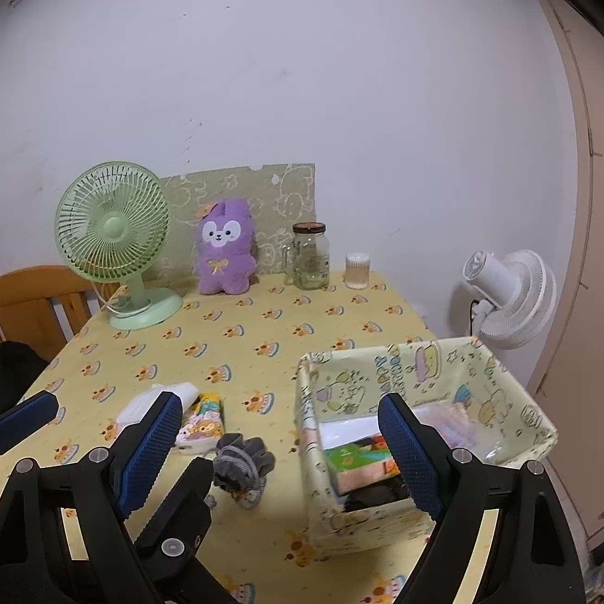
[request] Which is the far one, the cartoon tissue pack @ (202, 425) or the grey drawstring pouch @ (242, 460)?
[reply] cartoon tissue pack
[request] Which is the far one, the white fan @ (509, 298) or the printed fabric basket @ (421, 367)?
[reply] white fan
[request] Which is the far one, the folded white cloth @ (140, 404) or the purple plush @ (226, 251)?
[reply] purple plush
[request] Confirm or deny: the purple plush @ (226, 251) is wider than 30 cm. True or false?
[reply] false
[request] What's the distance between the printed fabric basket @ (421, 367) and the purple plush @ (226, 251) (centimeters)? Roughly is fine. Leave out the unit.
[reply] 47
